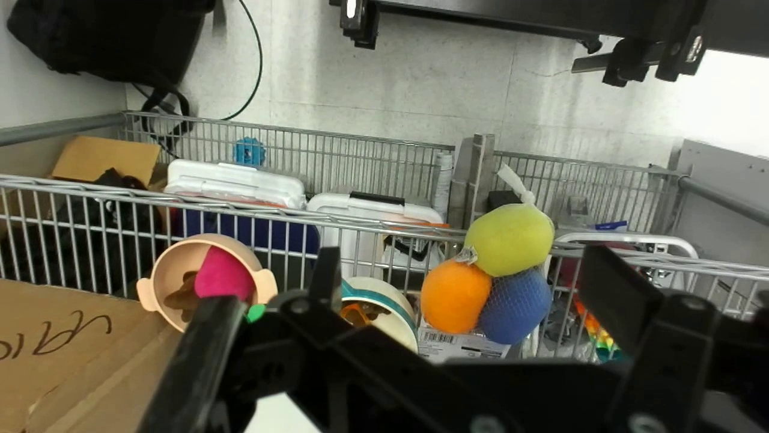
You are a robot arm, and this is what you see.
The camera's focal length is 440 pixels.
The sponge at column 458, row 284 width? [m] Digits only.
0.064
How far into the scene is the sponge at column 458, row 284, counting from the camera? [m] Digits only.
0.438
